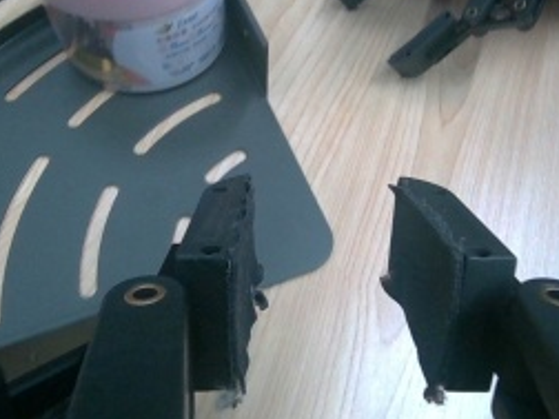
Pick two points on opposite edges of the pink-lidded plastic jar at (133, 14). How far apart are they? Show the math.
Actual size ≈ 8.3 cm
Opposite edges: (49, 14), (222, 14)
Apparent size = 222 − 49 = 173 px
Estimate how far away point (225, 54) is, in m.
0.279
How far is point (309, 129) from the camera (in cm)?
25.8
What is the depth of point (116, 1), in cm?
20.8
